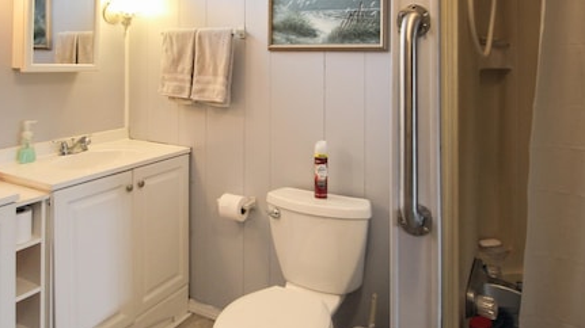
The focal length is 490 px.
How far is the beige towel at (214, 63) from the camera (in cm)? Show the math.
Endpoints: (215, 29), (210, 104)
Real size: about 35.4 cm
Apparent size = sqrt((215 - 210)^2 + (104 - 29)^2) = 75 px
Distance from the camera = focal length * real size / apparent size = 490 * 35.4 / 75 = 231.3 cm
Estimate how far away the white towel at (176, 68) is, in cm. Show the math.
Endpoints: (179, 29), (174, 99)
Real size: about 34.3 cm
Apparent size = sqrt((179 - 174)^2 + (99 - 29)^2) = 70 px
Distance from the camera = focal length * real size / apparent size = 490 * 34.3 / 70 = 240.1 cm
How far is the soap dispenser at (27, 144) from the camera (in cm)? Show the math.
Endpoints: (26, 120), (26, 163)
Real size: about 19.2 cm
Apparent size = 163 - 120 = 43 px
Distance from the camera = focal length * real size / apparent size = 490 * 19.2 / 43 = 218.8 cm
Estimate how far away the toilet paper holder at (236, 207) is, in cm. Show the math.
Endpoints: (216, 204), (255, 204)
Real size: about 18.4 cm
Apparent size = 255 - 216 = 39 px
Distance from the camera = focal length * real size / apparent size = 490 * 18.4 / 39 = 231.2 cm
